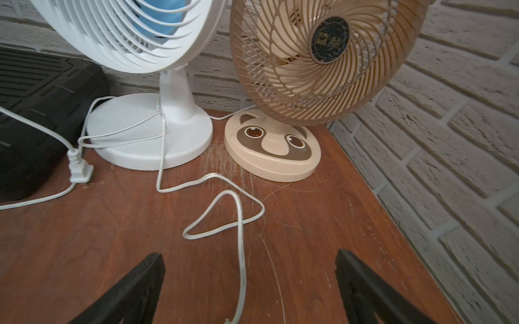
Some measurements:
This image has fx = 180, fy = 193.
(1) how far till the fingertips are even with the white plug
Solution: 14.1cm.
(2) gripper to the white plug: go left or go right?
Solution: Left.
